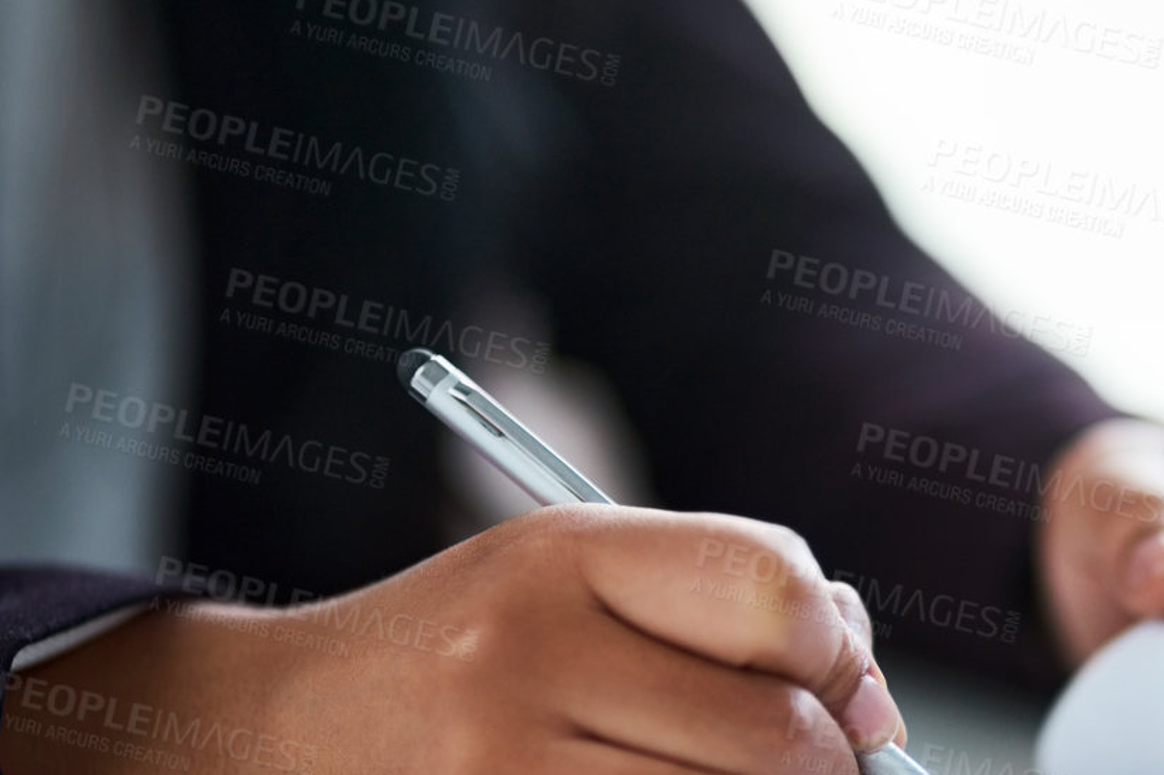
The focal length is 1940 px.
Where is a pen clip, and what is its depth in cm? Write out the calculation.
Location: (521, 436)
Edges: (448, 370), (612, 504)
Size in pixels = √((612 − 448)² + (504 − 370)²) = 212 px
True size ≈ 3.5 cm
Depth = focal length × true size / size in pixels = 1940 × 3.5 / 212 = 32.0 cm
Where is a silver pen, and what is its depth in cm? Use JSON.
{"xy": [575, 487], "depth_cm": 32.1}
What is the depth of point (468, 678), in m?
0.30
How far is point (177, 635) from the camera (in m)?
0.32
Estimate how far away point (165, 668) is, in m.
0.32
